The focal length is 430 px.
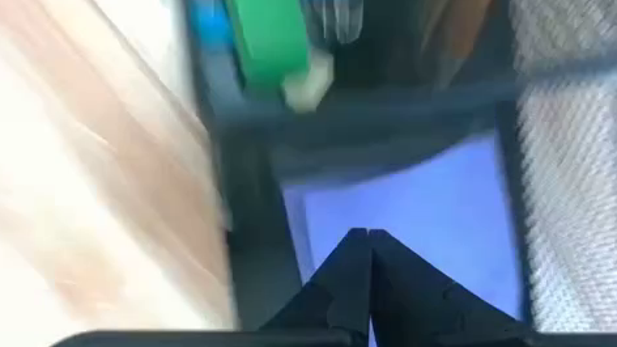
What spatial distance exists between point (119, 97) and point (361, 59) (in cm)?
7.0

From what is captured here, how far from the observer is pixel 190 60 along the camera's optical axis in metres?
0.119

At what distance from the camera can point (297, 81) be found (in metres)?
0.127

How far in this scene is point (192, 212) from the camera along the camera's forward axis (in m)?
0.122

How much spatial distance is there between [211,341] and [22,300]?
105 millimetres

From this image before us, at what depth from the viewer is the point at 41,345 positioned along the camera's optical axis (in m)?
0.117

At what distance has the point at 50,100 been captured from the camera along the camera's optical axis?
4.39 inches

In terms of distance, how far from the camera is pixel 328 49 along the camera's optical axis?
0.130 meters

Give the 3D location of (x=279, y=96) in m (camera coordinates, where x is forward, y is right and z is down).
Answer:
(0.127, -0.009, -0.023)

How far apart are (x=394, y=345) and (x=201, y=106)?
0.264 feet

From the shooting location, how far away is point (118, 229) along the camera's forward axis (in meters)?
0.118

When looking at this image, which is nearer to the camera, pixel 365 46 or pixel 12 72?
pixel 12 72

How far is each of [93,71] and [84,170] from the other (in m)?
0.026

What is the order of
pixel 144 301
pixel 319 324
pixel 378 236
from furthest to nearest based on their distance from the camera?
pixel 144 301 > pixel 378 236 > pixel 319 324

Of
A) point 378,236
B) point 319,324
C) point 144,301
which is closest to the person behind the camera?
point 319,324

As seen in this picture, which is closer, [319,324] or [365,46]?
[319,324]

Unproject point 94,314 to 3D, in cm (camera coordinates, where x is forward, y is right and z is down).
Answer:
(11.9, -5.9, 3.9)

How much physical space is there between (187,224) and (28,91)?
52 millimetres

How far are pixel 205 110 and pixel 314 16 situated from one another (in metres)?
0.043

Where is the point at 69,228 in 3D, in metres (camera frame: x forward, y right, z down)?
(0.115, -0.063, 0.015)

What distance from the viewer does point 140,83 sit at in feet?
0.380

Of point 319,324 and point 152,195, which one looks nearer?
point 319,324

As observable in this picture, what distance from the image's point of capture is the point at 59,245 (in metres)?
0.115
